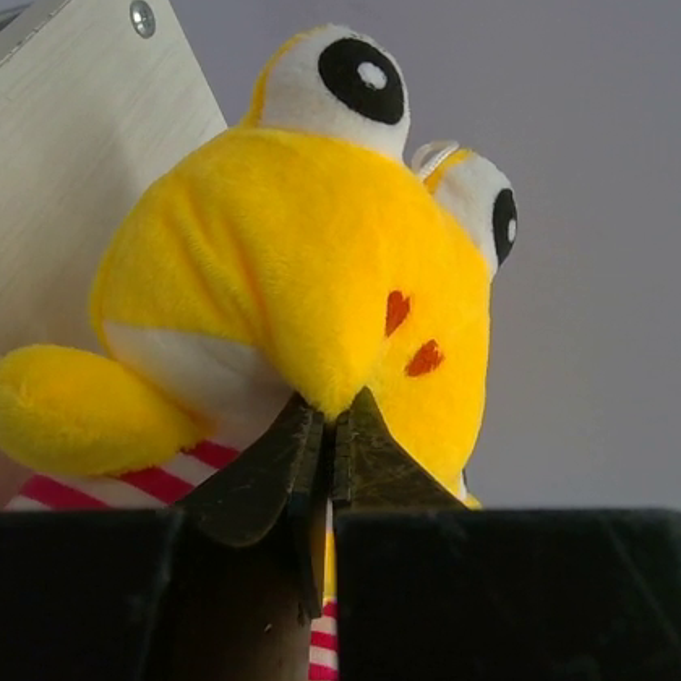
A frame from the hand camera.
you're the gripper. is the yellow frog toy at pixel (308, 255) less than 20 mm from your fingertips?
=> no
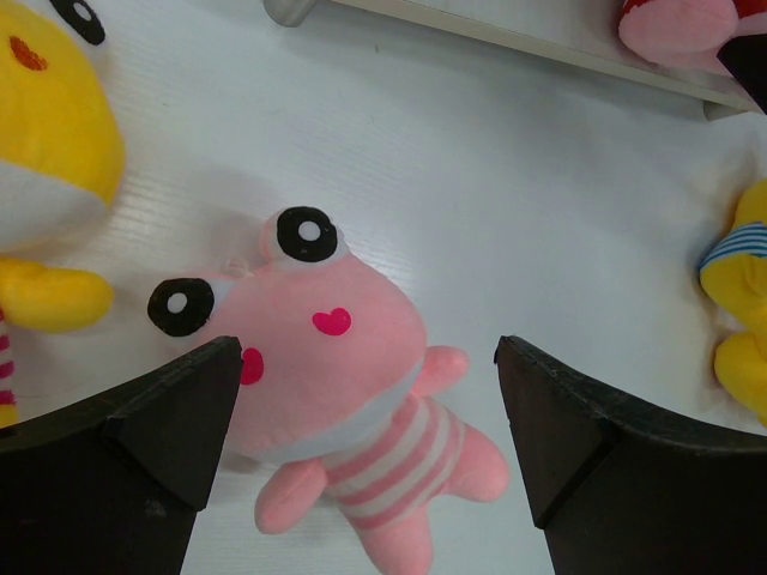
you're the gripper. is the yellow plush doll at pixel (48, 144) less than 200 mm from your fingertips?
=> yes
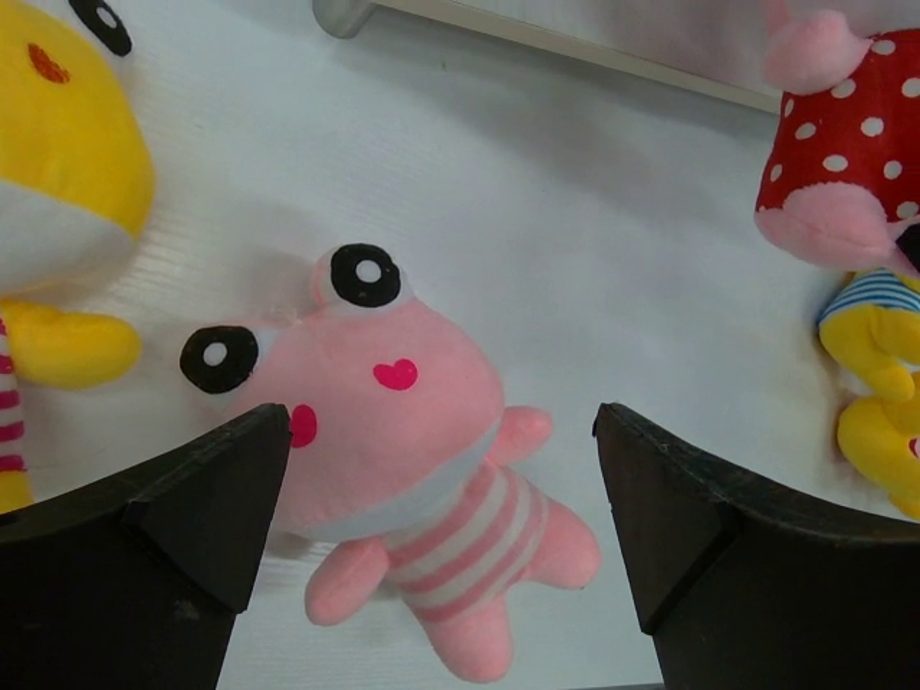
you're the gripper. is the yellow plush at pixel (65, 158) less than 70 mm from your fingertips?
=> no
